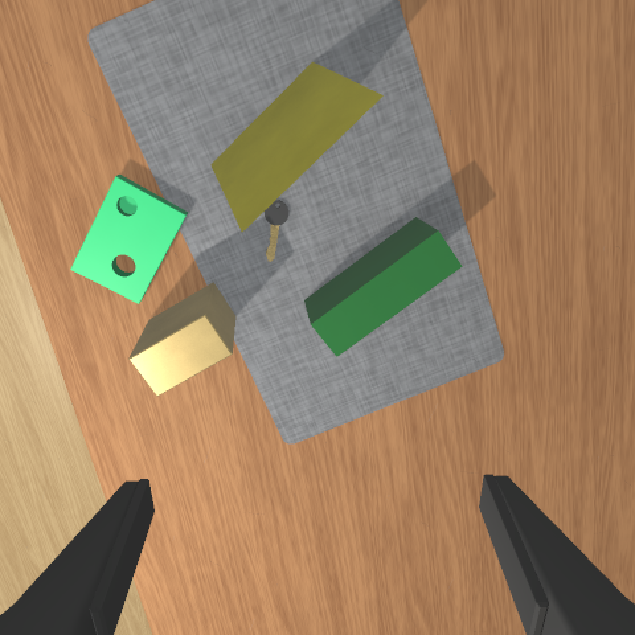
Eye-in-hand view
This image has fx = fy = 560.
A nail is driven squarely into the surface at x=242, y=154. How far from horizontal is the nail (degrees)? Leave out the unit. 16
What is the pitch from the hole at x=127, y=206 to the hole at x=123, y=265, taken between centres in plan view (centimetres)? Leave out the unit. 4.9
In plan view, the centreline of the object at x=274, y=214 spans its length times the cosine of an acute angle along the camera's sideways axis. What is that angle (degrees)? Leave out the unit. 89
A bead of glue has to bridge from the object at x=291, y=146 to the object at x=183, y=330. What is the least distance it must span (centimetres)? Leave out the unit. 7.6
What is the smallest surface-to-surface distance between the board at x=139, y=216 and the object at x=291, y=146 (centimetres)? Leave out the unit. 4.1
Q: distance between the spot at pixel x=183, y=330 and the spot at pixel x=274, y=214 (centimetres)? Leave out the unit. 12.9
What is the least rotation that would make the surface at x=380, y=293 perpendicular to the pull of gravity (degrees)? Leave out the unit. 0
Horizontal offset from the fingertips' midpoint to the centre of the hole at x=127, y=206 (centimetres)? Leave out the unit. 11.4
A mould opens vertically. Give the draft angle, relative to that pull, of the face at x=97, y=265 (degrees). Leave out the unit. 90
